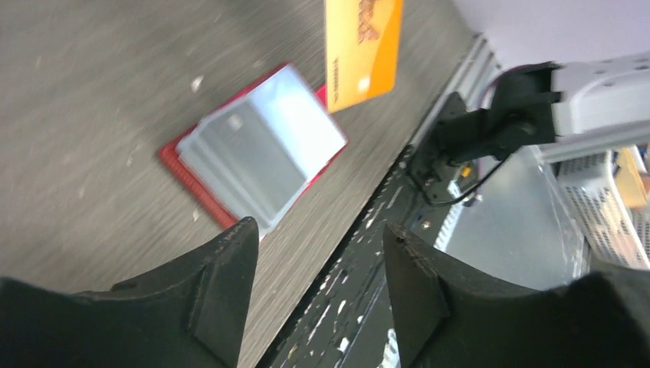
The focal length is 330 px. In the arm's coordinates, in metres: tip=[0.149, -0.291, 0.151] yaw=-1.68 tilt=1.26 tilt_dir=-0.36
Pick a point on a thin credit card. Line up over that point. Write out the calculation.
Thin credit card: pixel (362, 21)
Spot straight below the gripper: (215, 251)
Gap right in the picture ≈ 0.011 m
Gap up in the picture ≈ 0.104 m
Picture right, in the arm's axes = (cos(yaw), sin(yaw)) = (cos(-1.68), sin(-1.68)) = (-0.109, -0.994)
Picture up, in the arm's axes = (-sin(yaw), cos(yaw)) = (0.994, -0.109)
Move = gap right × picture right + gap up × picture up = 0.011 × (-0.109, -0.994) + 0.104 × (0.994, -0.109) = (0.102, -0.022) m
New position = tip + move = (0.149, -0.291) + (0.102, -0.022) = (0.251, -0.313) m
Distance to move = √(0.102² + (-0.022)²) = 0.104 m
Lined up before the move (within 0.02 m)? 0.104 ≥ 0.02, so no
